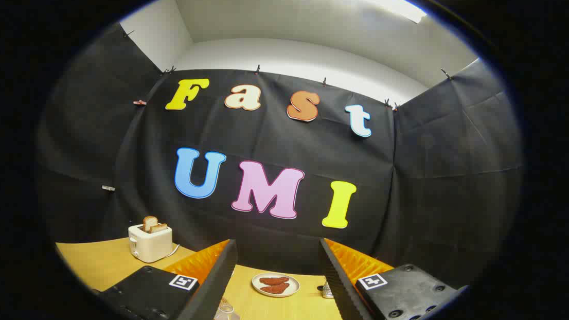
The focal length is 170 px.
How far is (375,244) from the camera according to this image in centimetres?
79.2

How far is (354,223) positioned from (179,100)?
1471 millimetres

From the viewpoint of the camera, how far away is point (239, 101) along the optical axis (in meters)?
1.00

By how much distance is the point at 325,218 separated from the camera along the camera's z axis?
82.5 cm

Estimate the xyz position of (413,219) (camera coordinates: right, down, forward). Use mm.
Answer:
(713, 356, 666)

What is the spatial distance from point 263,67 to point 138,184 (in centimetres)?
140.6

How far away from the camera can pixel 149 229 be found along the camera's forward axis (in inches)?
18.97

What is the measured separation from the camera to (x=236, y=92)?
1020 mm

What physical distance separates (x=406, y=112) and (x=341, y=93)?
1.691 ft

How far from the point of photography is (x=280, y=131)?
3.125 ft

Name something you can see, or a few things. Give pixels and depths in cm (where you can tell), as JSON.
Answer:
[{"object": "plate", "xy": [275, 284], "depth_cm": 48.5}, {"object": "toaster", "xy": [150, 243], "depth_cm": 43.3}, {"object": "table", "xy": [102, 268]}]

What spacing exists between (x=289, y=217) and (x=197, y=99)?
3.475ft

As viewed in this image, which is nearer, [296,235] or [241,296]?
[241,296]

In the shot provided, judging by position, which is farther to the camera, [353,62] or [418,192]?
[353,62]

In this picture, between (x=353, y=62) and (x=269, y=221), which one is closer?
(x=269, y=221)

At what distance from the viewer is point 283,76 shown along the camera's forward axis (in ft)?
3.60

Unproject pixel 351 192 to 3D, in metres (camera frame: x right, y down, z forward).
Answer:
(0.377, 0.201, 0.876)

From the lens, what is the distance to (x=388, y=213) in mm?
833
